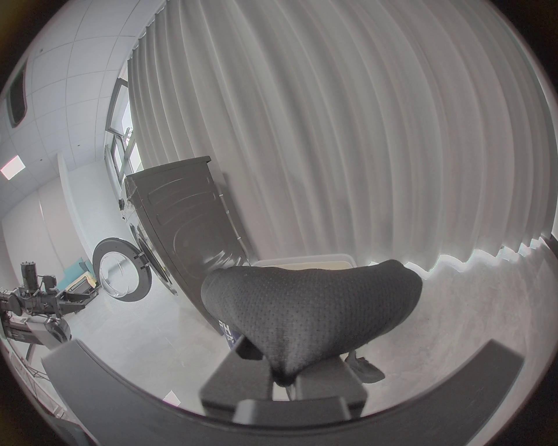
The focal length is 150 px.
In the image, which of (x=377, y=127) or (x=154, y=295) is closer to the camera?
(x=377, y=127)

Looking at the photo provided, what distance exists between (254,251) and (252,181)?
18.93 inches

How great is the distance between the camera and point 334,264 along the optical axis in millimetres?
483

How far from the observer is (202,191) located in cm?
65.6

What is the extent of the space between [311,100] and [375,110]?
27.6 cm

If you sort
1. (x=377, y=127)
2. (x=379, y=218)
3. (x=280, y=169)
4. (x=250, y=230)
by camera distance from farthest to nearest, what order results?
(x=250, y=230), (x=280, y=169), (x=379, y=218), (x=377, y=127)

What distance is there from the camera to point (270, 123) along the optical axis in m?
0.693

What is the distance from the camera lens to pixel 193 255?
1.937 ft

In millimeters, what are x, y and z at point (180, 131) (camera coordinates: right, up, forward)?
(-703, 650, 852)

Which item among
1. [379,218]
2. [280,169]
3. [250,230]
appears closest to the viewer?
[379,218]

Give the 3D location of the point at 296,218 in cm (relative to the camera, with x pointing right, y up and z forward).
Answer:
(10.2, 2.7, 89.7)

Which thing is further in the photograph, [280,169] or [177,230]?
[280,169]

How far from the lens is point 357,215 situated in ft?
2.119

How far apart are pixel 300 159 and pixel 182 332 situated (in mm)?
1215

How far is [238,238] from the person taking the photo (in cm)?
83.3

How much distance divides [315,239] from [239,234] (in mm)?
439

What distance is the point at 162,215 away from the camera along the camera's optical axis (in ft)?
1.614

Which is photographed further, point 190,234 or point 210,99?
point 210,99

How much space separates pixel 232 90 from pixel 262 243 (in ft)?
3.053

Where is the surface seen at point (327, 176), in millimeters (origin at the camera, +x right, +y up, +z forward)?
(229, 220, 677)

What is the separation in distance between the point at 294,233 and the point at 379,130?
69.1cm

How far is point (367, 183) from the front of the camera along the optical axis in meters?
0.600

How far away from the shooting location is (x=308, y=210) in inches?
30.58
